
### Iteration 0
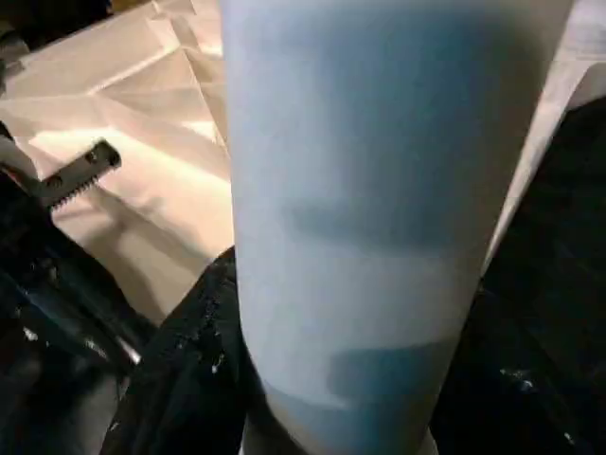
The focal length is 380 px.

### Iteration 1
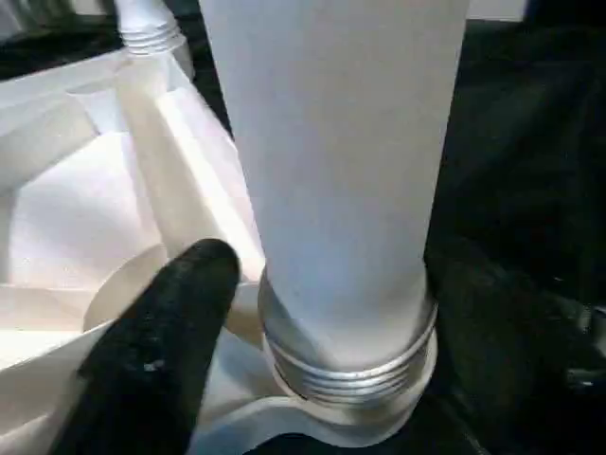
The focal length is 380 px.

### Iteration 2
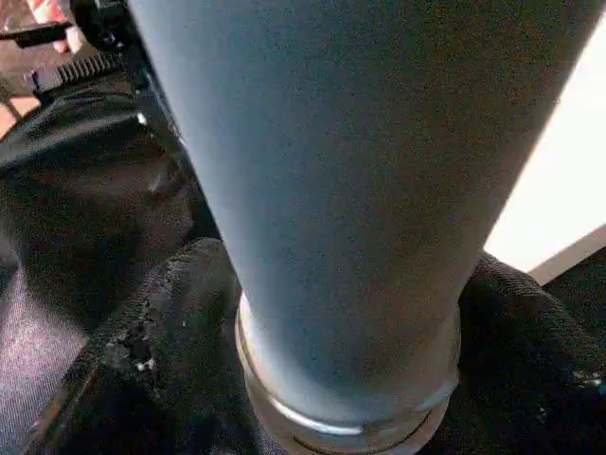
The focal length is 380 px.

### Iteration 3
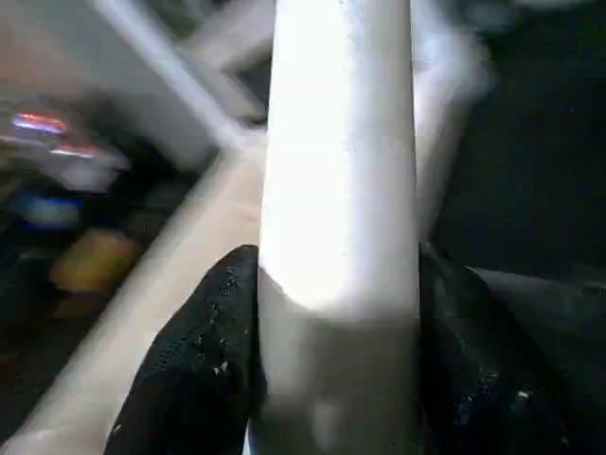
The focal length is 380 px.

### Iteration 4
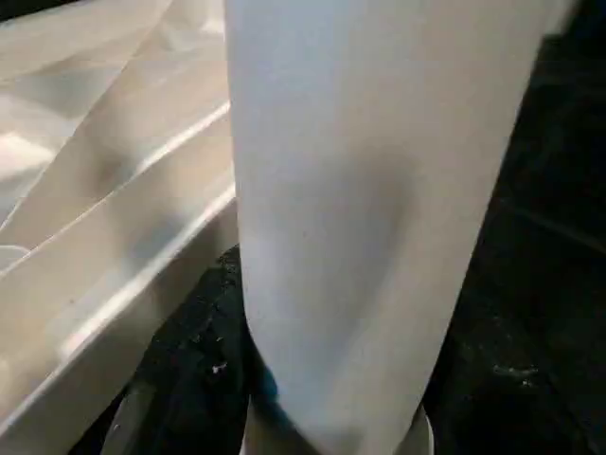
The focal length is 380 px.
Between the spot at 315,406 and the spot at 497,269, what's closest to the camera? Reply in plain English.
Of the spot at 497,269 and the spot at 315,406, the one nearer the lens is the spot at 315,406.

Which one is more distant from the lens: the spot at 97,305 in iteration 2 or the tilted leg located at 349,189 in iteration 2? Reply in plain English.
Of the spot at 97,305 in iteration 2 and the tilted leg located at 349,189 in iteration 2, the one farther from the camera is the spot at 97,305 in iteration 2.

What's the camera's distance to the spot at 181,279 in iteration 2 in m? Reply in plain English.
The spot at 181,279 in iteration 2 sits 0.078 m from the camera.

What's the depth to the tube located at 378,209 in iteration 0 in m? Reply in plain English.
The depth of the tube located at 378,209 in iteration 0 is 0.047 m.

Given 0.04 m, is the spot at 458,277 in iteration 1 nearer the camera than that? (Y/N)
N.

